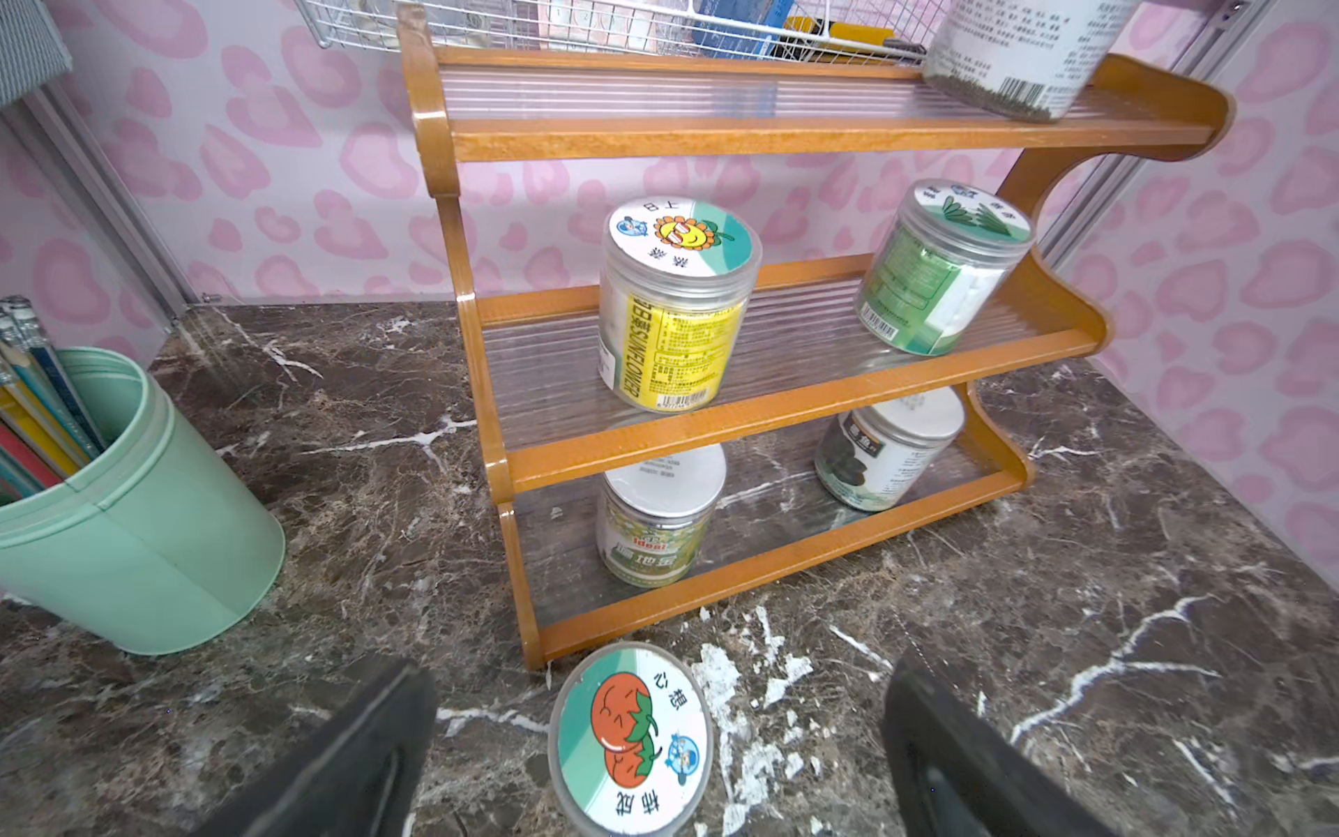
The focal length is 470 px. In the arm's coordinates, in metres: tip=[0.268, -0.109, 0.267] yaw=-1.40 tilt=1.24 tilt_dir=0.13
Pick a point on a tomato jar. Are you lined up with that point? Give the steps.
Tomato jar: at (630, 727)
Going straight down, the gripper lands at: (610, 802)
Gap right in the picture ≈ 0.008 m
Gap up in the picture ≈ 0.028 m
Picture right, in the arm's axes = (cos(yaw), sin(yaw)) = (cos(-1.40), sin(-1.40)) = (0.170, -0.985)
Picture up, in the arm's axes = (-sin(yaw), cos(yaw)) = (0.985, 0.170)
Move = gap right × picture right + gap up × picture up = 0.008 × (0.170, -0.985) + 0.028 × (0.985, 0.170) = (0.029, -0.003) m
Goal = tip + move = (0.268, -0.109) + (0.029, -0.003) = (0.297, -0.112) m
Distance to move = √(0.029² + (-0.003)²) = 0.029 m
Lined up (within 0.02 m)? 0.029 ≥ 0.02, so no
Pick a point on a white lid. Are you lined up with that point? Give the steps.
White lid: at (671, 486)
Going straight down, the gripper lands at: (610, 802)
Gap right in the picture ≈ 0.028 m
Gap up in the picture ≈ 0.143 m
Picture right, in the arm's axes = (cos(yaw), sin(yaw)) = (cos(-1.40), sin(-1.40)) = (0.170, -0.985)
Picture up, in the arm's axes = (-sin(yaw), cos(yaw)) = (0.985, 0.170)
Move = gap right × picture right + gap up × picture up = 0.028 × (0.170, -0.985) + 0.143 × (0.985, 0.170) = (0.146, -0.003) m
Goal = tip + move = (0.268, -0.109) + (0.146, -0.003) = (0.414, -0.112) m
Distance to move = √(0.146² + (-0.003)²) = 0.146 m
Lined up (within 0.02 m)? 0.146 ≥ 0.02, so no
